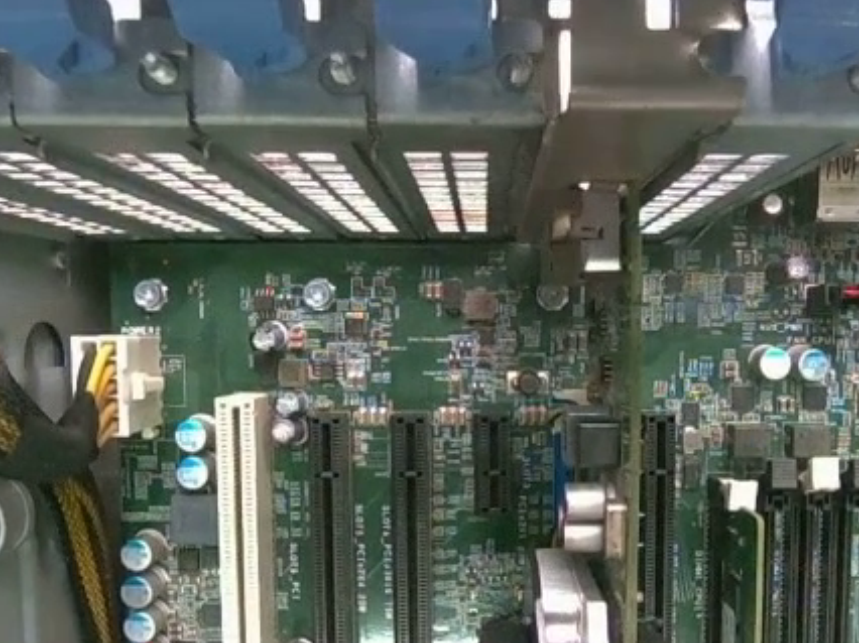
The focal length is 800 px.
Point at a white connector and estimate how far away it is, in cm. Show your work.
Pixel: (136, 353)
Endpoints: (116, 335), (116, 436)
Span in the image = 436 − 335 = 101 px
Physical span ≈ 2.3 cm
Depth = focal length × physical span ÷ span in the image = 800 × 2.3 ÷ 101 = 18.2 cm
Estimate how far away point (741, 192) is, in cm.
13.7
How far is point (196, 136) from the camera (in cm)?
9.6
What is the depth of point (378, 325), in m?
0.201
